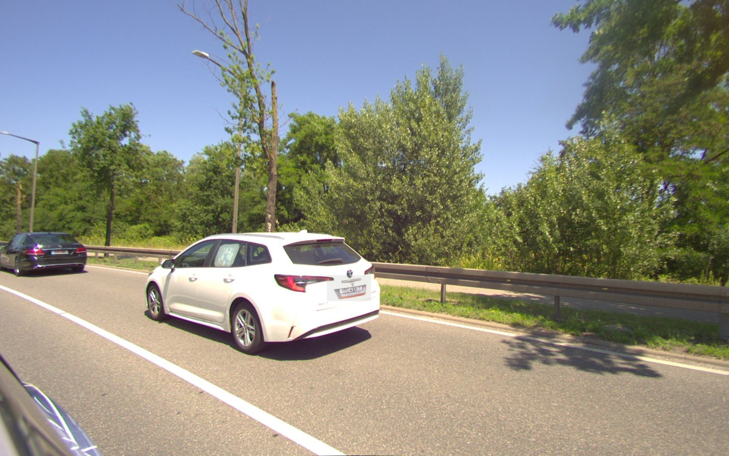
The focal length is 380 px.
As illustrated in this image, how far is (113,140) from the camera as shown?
19.4 meters

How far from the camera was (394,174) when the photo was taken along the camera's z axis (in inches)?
588

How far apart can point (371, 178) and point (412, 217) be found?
2.06 metres

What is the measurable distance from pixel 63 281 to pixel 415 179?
11761mm

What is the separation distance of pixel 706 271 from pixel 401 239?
9.38 m

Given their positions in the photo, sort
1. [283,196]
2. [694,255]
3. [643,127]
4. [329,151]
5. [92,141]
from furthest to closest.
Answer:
[283,196] > [329,151] > [92,141] > [643,127] > [694,255]

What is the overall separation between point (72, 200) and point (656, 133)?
2031 inches

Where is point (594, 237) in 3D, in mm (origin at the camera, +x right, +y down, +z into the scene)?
(7314, 336, 11765)

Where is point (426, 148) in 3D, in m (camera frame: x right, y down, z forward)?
(2.33, -2.60, 13.02)

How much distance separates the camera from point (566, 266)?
12.2 metres

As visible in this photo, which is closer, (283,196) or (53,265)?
(53,265)

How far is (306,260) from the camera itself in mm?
4197

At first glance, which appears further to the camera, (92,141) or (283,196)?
(283,196)

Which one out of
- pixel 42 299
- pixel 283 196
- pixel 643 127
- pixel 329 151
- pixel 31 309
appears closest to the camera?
pixel 31 309

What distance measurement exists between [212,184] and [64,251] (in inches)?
910

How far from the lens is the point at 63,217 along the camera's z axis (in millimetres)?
41093

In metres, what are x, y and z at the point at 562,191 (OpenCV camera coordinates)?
(6.12, -1.03, 11.38)

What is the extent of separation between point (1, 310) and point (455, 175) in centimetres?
1267

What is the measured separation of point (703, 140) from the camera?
14317 mm

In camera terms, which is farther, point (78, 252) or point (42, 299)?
point (78, 252)

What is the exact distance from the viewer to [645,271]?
10.6 m

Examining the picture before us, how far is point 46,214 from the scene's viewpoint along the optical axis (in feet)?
131

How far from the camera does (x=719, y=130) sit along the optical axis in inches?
532
